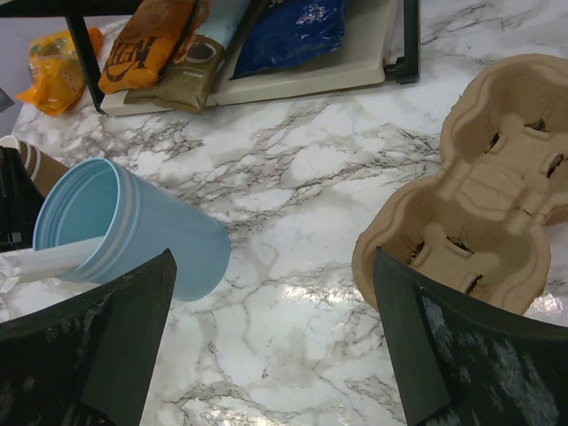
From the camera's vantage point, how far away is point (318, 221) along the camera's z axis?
0.367 meters

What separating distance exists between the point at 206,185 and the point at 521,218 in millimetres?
346

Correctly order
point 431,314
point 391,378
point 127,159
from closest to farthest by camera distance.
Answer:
point 431,314 < point 391,378 < point 127,159

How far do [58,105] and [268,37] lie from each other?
1.537ft

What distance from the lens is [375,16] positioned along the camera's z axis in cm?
38.3

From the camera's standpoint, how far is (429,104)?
1.173 ft

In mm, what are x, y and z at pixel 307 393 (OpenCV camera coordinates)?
(19, 162, 314)

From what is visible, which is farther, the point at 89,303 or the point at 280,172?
the point at 280,172

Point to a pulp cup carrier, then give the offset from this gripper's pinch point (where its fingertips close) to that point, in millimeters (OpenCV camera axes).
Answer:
[479,177], offset (135, -44, 83)

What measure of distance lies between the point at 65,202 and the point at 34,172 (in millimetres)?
200

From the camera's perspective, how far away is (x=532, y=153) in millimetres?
261

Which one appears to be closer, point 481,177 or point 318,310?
point 481,177

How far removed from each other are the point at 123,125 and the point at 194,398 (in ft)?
1.440

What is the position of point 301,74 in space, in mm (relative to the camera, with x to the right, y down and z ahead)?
(17, -162, 402)

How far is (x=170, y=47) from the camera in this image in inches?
18.83

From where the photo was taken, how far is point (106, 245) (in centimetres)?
26.6

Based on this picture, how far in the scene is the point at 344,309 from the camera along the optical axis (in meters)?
0.325

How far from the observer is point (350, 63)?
376mm
